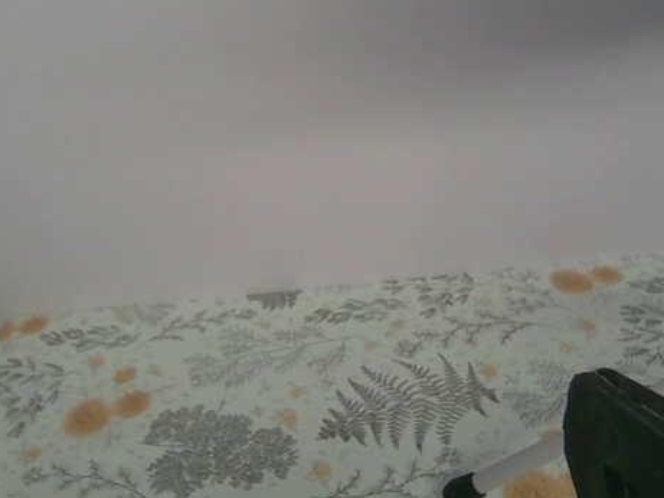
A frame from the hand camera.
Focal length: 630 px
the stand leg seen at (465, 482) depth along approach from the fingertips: 24 cm
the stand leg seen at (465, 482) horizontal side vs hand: right
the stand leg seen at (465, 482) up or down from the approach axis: down
